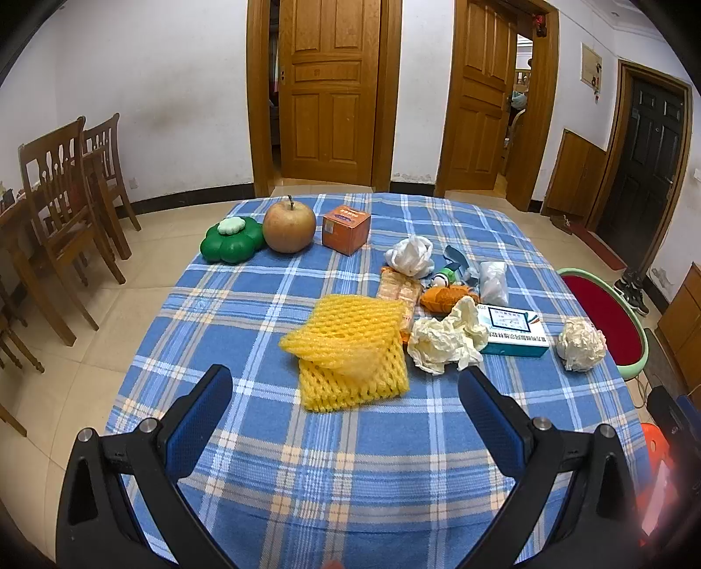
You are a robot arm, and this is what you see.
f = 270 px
**Question:** The orange box at (346, 226) is the target. Which way does the white tissue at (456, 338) have to move in the image to reach it, right or left?
**Answer:** left

**Question:** Reply with right or left: which side of the white tissue is the apple on in the image?
**Answer:** left

**Question:** Hey, can you tell me if the apple is narrower than 100 millimeters? Write 1 for yes and 0 for no.
**Answer:** 1

**Question:** Would carrying the white tissue to the apple move it farther from the camera or closer to the camera?
**Answer:** farther

